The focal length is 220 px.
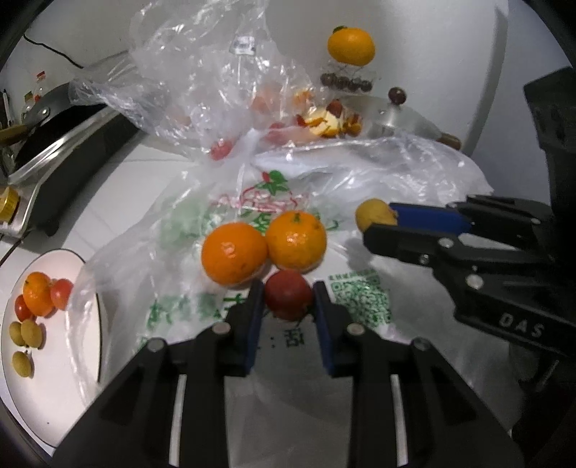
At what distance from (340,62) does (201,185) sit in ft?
1.30

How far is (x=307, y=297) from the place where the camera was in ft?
0.37

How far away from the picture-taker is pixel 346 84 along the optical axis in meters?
0.37

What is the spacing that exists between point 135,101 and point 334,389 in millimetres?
405

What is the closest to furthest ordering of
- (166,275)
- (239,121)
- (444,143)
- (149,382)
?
(149,382)
(166,275)
(239,121)
(444,143)

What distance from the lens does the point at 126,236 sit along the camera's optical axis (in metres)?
0.12

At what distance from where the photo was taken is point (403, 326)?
13.7cm

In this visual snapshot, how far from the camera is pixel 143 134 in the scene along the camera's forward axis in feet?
1.09

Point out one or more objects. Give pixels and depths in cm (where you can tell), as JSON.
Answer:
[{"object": "white plate", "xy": [65, 360]}, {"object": "small red fruit", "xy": [288, 299], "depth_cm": 10.8}, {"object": "printed plastic bag", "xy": [274, 202], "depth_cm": 18.3}]

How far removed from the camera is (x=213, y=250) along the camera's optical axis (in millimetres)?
128

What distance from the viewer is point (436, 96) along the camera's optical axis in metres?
0.46

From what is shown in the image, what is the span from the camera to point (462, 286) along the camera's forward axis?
60mm

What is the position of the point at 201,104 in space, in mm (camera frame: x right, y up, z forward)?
(-101, 151, 215)

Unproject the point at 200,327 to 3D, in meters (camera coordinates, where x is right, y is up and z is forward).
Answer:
(-0.058, -0.063, 0.130)

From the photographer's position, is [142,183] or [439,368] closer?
[439,368]

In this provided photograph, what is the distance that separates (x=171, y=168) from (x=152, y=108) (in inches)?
4.13

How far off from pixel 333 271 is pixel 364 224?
0.188ft

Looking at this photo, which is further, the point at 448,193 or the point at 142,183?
the point at 142,183
